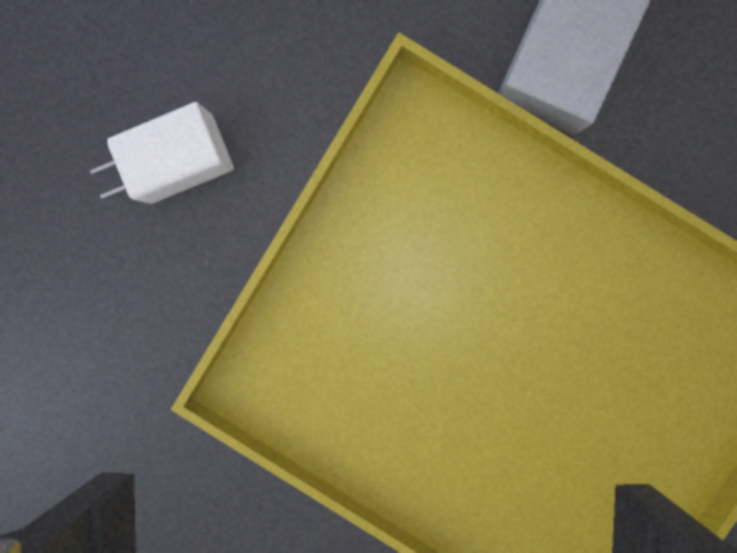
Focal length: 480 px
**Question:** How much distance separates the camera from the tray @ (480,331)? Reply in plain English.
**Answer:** The camera sees the tray @ (480,331) at a depth of 9.5 in.

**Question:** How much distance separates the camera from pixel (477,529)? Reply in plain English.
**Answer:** The camera sees pixel (477,529) at a depth of 9.7 in.

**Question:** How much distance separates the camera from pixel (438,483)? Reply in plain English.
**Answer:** The camera sees pixel (438,483) at a depth of 9.6 in.

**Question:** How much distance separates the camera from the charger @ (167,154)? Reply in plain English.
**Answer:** The camera sees the charger @ (167,154) at a depth of 8.7 in.

